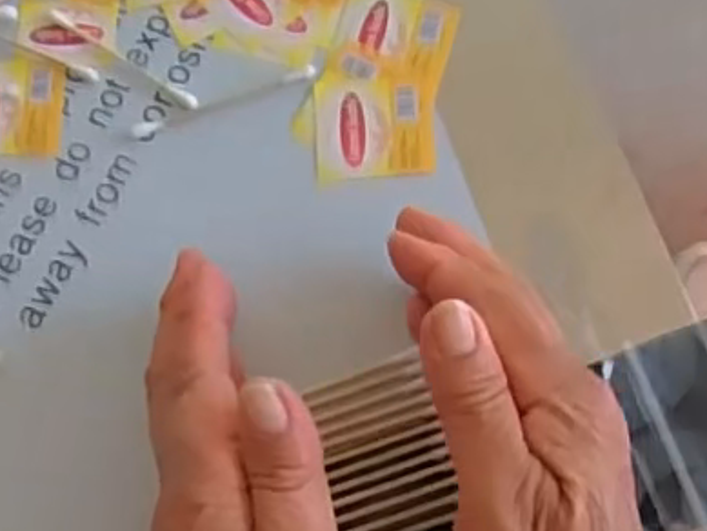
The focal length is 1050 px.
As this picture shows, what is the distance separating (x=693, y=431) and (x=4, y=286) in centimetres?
24.4

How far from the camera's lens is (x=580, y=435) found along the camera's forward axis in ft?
0.905

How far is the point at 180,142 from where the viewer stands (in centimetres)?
39.2

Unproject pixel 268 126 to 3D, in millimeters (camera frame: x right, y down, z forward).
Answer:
(-32, -52, 391)

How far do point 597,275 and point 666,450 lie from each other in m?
0.064

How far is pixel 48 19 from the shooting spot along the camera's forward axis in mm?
410

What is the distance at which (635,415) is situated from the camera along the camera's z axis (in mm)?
344

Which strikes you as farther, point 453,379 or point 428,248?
point 428,248

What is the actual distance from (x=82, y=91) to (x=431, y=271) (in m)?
0.166

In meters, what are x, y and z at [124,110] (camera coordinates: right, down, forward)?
(-0.087, -0.059, 0.397)

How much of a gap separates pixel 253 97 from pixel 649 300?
162mm

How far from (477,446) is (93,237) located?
0.177 metres

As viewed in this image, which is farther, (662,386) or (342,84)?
(342,84)

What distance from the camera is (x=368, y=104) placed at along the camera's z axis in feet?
1.273

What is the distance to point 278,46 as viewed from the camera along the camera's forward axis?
0.399 meters

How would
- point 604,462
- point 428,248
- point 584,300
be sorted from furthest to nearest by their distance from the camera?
point 584,300
point 428,248
point 604,462

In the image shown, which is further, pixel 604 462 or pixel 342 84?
pixel 342 84

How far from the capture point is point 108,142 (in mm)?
394

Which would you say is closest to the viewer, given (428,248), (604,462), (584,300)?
(604,462)

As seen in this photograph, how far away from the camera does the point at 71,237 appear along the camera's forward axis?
0.385m

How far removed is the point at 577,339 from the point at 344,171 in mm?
103

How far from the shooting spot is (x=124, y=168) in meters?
0.391

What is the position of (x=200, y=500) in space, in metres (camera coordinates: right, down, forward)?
(-0.040, 0.062, 0.278)
